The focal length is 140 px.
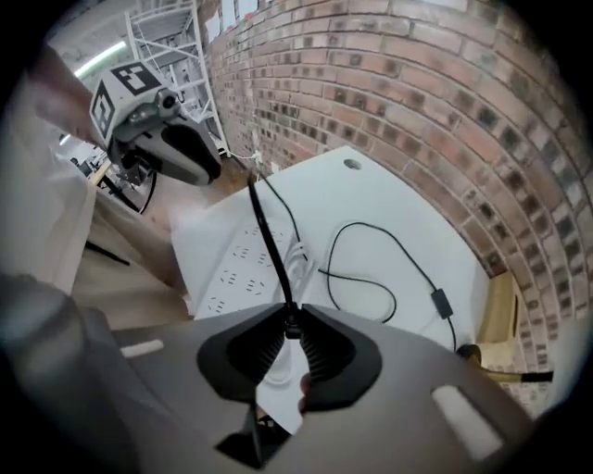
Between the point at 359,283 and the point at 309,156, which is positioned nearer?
the point at 359,283

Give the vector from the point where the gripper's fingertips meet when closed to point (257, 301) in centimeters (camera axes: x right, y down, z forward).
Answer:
(-4.6, 3.6, 6.9)

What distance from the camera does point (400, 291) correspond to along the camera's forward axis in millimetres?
209

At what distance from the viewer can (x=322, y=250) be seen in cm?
24.6

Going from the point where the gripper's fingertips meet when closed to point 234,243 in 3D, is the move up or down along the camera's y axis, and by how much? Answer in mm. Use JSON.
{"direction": "up", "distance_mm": 40}

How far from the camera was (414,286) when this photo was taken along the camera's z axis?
0.212 m

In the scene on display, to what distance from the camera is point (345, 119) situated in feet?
1.243

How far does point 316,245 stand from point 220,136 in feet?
6.388

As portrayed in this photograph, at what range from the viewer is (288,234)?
0.225 m

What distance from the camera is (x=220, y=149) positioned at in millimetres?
1557

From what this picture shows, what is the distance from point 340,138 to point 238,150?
1.324 m

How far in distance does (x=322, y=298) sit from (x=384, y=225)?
208mm

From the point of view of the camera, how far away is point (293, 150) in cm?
68.7

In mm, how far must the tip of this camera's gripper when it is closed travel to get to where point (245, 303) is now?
99

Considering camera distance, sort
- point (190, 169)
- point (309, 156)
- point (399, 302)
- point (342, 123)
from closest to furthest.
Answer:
point (190, 169)
point (399, 302)
point (342, 123)
point (309, 156)

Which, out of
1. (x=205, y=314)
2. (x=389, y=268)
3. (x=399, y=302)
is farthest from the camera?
(x=389, y=268)

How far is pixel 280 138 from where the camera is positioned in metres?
0.704

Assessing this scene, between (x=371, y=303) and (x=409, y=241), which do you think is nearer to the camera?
(x=371, y=303)

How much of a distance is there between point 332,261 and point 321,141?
0.522 metres

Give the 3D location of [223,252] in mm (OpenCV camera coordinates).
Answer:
(-132, 30, 238)

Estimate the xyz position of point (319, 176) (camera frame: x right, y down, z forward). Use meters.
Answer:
(0.060, -0.155, 0.344)

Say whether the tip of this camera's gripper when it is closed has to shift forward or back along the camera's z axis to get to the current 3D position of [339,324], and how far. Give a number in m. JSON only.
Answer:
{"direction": "back", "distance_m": 0.030}

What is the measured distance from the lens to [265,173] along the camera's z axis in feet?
3.707

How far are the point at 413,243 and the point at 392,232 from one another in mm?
59

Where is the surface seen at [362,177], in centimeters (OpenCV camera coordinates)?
(18.6, -16.4, 35.3)

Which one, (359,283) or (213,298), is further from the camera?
(359,283)

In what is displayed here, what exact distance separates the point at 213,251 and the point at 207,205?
1.314 meters
